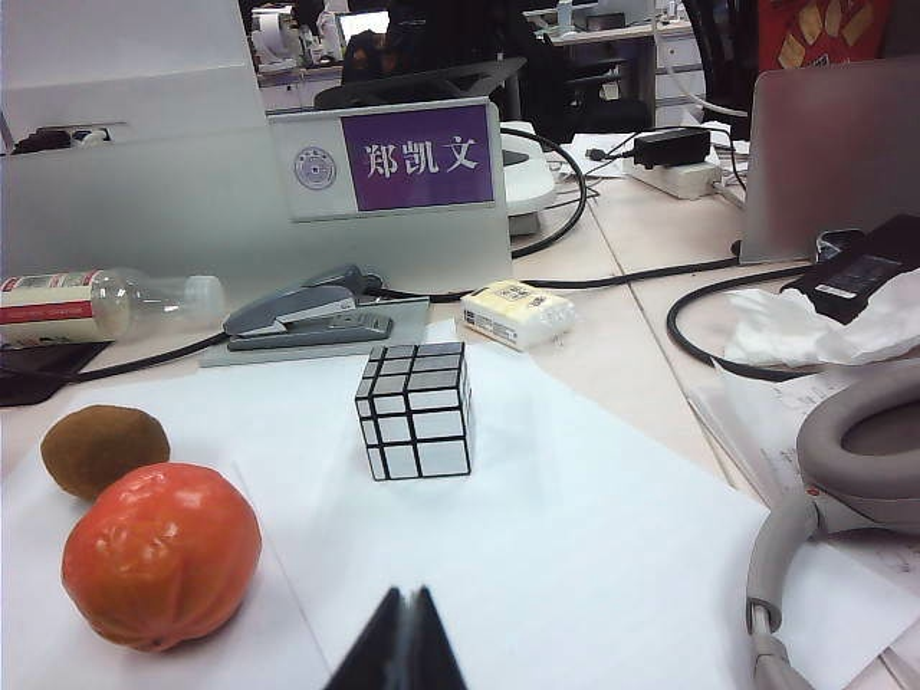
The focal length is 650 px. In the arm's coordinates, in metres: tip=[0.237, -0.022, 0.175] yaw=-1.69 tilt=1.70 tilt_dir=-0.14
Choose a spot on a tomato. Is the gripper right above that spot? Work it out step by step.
Tomato: at (161, 555)
Where the gripper would land: below the image
Error right in the image ≈ -0.126 m
Error up in the image ≈ 0.125 m
Image right, in the arm's axes = (cos(yaw), sin(yaw)) = (cos(-1.69), sin(-1.69)) = (-0.119, -0.993)
Image up, in the arm's axes = (-sin(yaw), cos(yaw)) = (0.993, -0.119)
Move = error right × image right + error up × image up = -0.126 × (-0.119, -0.993) + 0.125 × (0.993, -0.119) = (0.139, 0.110) m
New position = tip + move = (0.237, -0.022) + (0.139, 0.110) = (0.376, 0.088) m
Length of the move = √(0.139² + 0.110²) = 0.177 m
Lined up (within 0.02 m)? 0.177 ≥ 0.02, so no
